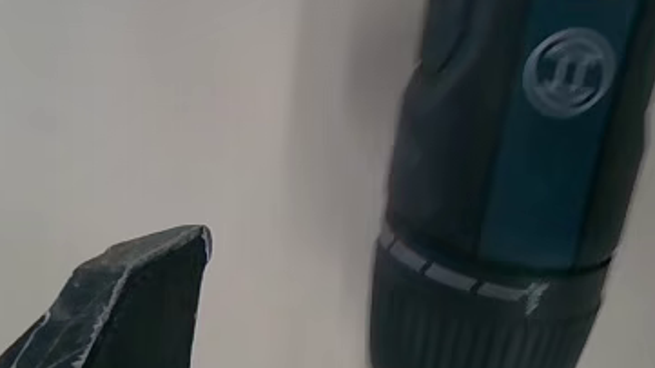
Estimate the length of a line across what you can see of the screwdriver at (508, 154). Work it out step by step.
Real size ≈ 3.3 cm
Opposite edges: (397, 125), (632, 186)
Size in the image = √((632 − 397)² + (186 − 125)²) = 243 px
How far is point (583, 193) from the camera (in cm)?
9.2
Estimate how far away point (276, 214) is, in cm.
13.7
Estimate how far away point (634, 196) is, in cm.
10.1
